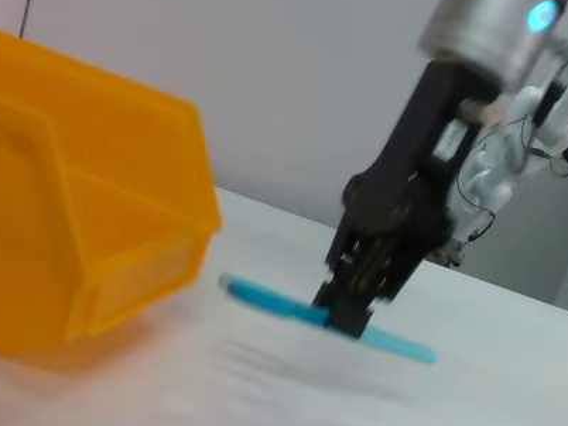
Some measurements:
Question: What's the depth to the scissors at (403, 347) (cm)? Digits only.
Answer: 55.3

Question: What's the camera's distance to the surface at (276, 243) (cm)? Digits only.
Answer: 68.5

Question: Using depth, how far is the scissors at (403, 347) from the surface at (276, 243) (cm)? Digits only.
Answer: 16.8

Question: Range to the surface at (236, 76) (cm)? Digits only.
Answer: 80.2

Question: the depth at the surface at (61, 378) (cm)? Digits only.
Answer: 40.1

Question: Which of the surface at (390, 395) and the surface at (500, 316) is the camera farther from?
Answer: surface at (500, 316)

